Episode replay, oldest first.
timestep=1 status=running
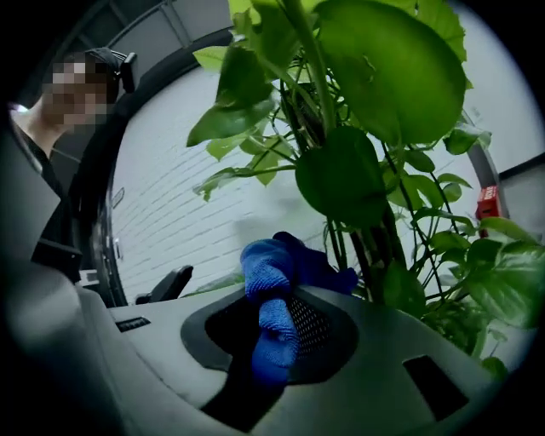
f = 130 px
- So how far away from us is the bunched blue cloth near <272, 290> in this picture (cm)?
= 7.9
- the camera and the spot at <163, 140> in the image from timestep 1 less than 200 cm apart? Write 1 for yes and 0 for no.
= 1
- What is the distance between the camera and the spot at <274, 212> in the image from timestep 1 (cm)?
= 56.7
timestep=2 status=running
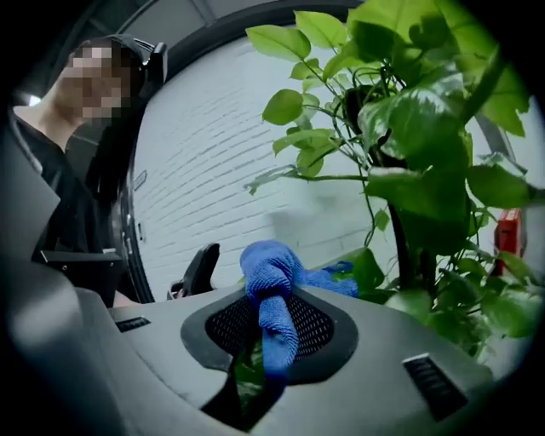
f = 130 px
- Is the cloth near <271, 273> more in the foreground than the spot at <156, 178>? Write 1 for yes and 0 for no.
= 1
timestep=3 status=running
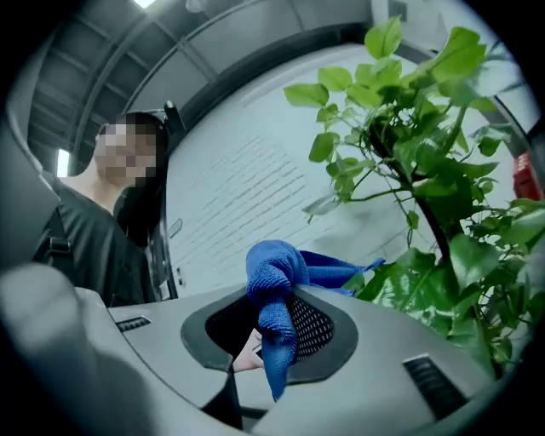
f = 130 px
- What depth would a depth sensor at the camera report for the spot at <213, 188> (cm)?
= 100.1
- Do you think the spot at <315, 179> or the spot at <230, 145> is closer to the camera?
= spot at <315, 179>
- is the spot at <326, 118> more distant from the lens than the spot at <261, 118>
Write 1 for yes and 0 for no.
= 0
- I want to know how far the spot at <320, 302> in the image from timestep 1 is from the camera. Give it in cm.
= 6.8
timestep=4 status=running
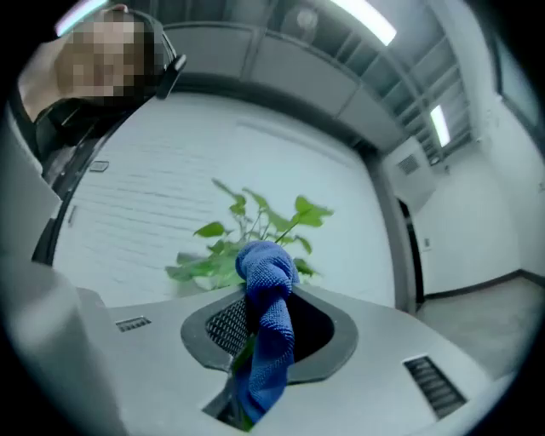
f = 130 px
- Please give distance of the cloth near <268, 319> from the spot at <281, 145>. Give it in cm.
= 153.5
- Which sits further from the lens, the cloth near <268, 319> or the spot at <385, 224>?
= spot at <385, 224>
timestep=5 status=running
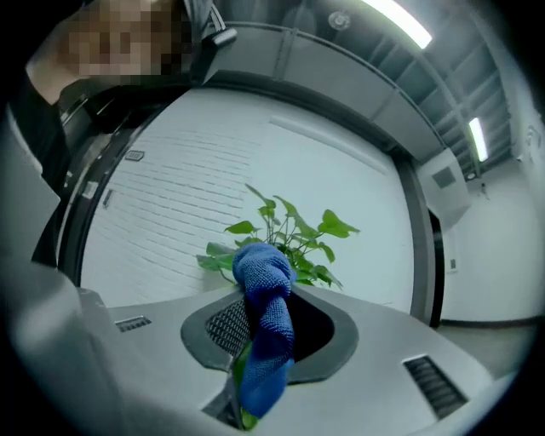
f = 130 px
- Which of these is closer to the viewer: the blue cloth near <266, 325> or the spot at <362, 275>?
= blue cloth near <266, 325>
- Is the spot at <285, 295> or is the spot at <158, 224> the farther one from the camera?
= spot at <158, 224>
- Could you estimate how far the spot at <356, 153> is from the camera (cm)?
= 136.8
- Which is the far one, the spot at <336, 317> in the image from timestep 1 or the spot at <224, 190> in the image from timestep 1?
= spot at <224, 190> in the image from timestep 1
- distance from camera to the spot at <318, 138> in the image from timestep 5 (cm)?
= 130.6
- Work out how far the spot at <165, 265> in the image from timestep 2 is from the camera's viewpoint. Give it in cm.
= 76.6
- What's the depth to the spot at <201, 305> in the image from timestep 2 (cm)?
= 6.1
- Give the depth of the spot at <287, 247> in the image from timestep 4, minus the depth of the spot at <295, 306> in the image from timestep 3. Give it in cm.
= 79.7
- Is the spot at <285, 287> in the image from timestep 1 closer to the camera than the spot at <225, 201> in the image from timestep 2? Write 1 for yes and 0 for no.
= 1
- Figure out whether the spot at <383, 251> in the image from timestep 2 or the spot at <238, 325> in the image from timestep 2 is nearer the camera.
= spot at <238, 325> in the image from timestep 2
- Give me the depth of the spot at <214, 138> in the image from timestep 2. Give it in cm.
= 67.1
